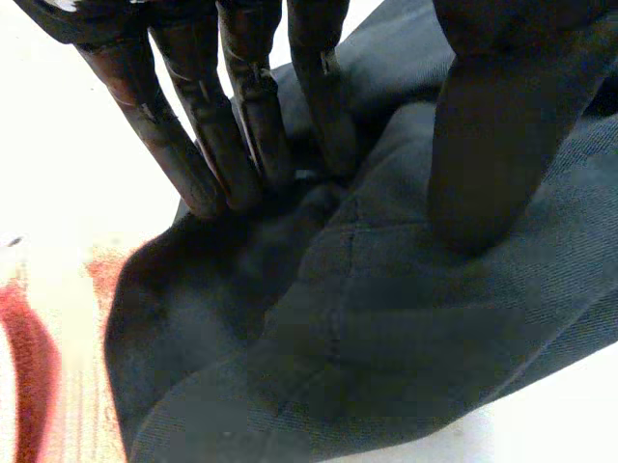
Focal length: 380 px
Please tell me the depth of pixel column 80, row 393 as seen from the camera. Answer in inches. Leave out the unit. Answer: 6.3
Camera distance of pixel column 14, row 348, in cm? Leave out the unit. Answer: 15.4
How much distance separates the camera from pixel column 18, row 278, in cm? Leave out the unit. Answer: 19.1
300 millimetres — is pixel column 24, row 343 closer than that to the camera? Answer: Yes
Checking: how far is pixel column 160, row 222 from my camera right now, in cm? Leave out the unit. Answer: 20.1
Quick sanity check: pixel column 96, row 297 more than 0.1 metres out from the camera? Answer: Yes
